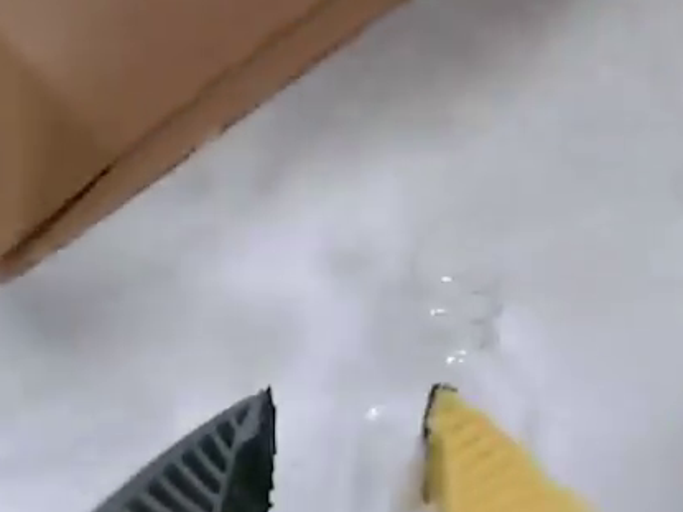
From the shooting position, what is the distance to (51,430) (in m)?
0.17

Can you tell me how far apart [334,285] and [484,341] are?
35mm

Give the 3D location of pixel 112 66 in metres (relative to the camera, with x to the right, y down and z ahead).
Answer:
(-0.040, -0.033, 0.133)

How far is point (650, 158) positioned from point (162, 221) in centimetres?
9.3

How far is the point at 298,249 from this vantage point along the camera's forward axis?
0.15 meters

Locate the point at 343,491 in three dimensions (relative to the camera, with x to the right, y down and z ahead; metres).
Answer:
(0.000, 0.056, 0.175)

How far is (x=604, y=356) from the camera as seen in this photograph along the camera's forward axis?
0.529ft

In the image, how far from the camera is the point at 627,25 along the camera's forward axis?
133mm

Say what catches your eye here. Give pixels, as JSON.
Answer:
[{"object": "clear bottle", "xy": [458, 311]}]

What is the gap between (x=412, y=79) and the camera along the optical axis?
0.443ft

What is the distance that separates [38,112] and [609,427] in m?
0.14

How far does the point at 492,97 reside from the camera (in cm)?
13.7

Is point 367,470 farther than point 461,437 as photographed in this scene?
Yes

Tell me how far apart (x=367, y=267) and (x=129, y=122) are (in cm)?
5.3

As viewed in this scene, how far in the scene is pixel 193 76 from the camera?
13.3cm

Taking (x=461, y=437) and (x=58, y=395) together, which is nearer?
(x=461, y=437)

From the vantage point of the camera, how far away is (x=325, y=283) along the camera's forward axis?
0.15m
